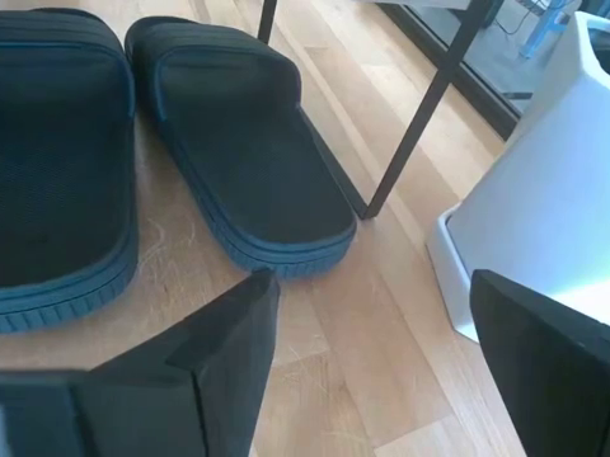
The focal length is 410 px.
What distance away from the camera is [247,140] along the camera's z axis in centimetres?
25.5

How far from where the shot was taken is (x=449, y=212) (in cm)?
25.4

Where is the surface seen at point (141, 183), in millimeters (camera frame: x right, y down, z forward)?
(-99, -27, 257)

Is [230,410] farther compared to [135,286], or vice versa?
[135,286]

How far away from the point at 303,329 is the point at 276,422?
4.7cm

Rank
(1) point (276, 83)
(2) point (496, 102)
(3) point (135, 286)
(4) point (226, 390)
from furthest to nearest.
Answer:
(2) point (496, 102), (1) point (276, 83), (3) point (135, 286), (4) point (226, 390)

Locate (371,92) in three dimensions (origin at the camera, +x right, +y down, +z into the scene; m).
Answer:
(0.065, -0.132, 0.395)

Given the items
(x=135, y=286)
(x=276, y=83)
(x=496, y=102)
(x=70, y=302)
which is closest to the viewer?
(x=70, y=302)

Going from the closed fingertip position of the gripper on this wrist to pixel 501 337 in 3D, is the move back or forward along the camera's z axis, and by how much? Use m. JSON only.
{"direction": "back", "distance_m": 0.026}

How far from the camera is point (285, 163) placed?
249mm

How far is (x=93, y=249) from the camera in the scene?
17.9 cm

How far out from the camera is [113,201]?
0.660 ft

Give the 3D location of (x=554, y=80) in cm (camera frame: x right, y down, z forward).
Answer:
(10.6, -6.3, 16.9)

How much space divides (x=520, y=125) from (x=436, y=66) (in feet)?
1.004

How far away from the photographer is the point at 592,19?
7.17 inches

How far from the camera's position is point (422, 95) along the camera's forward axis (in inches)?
16.24

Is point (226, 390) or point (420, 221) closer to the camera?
point (226, 390)

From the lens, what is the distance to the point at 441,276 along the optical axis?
24.9 cm

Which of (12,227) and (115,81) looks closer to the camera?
(12,227)

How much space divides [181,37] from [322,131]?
0.122 meters

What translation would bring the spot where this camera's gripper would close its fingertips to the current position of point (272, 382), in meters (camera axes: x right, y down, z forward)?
(-0.032, 0.053, 0.084)

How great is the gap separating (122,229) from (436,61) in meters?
0.400

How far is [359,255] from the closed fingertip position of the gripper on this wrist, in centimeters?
14.9

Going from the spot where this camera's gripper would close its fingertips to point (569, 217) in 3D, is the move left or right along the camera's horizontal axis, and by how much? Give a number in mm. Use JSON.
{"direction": "right", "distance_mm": 92}

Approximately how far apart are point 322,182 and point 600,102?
14.2 cm

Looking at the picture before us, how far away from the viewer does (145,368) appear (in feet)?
0.201

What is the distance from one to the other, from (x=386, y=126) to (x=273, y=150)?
146 millimetres
